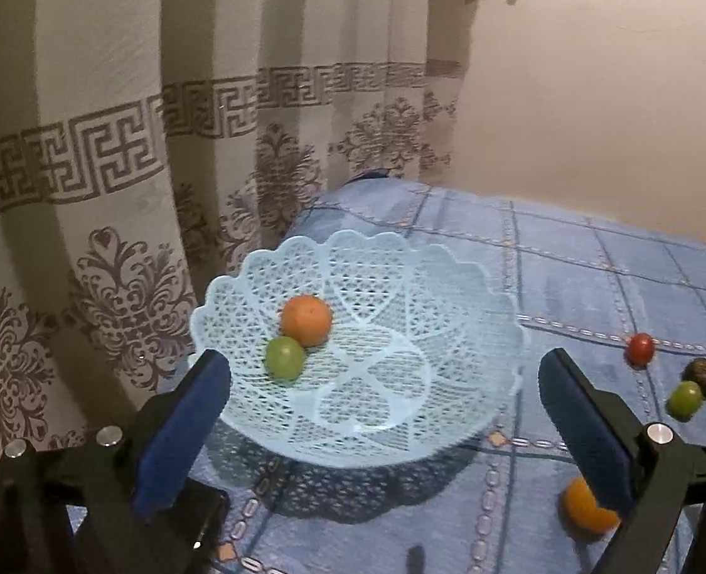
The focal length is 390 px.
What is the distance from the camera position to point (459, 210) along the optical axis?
0.49m

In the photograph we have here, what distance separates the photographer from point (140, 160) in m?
0.20

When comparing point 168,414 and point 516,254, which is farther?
point 516,254

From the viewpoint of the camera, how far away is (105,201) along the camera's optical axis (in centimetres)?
19.0

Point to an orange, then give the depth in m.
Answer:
(307,319), 0.274 m

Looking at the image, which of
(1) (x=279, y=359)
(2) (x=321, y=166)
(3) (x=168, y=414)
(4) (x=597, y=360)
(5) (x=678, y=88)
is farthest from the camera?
(5) (x=678, y=88)

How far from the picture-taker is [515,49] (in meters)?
0.88

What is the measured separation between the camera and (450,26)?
0.87 m

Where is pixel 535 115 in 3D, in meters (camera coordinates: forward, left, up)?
(0.950, -0.527, 0.490)

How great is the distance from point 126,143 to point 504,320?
0.26 m

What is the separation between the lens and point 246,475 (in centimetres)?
20.3

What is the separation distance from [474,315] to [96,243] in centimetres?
26.3

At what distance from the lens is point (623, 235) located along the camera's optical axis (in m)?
0.46

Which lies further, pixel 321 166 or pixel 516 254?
pixel 321 166

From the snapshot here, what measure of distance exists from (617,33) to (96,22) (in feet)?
3.91

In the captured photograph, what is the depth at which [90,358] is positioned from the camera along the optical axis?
25.5 cm

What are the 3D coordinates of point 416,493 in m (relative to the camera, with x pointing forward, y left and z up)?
(0.198, -0.034, -0.119)

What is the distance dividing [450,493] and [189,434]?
168 mm
